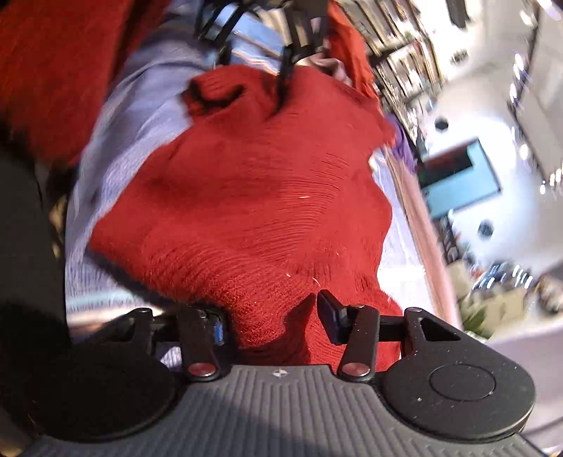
The depth of point 504,229 is three hundred sixty-two centimetres.
Of the teal doorway @ 461,183 and point 500,174, the one sitting further away is the teal doorway @ 461,183.
From where the picture was taken, point 134,345 is about six centimetres away.
In camera coordinates, point 114,376 has a depth of five centimetres.
